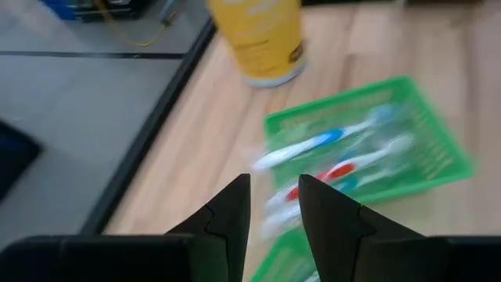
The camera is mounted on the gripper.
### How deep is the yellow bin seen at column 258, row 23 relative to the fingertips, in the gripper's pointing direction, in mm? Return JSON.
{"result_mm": 216}

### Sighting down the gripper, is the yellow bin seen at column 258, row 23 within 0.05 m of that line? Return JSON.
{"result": false}

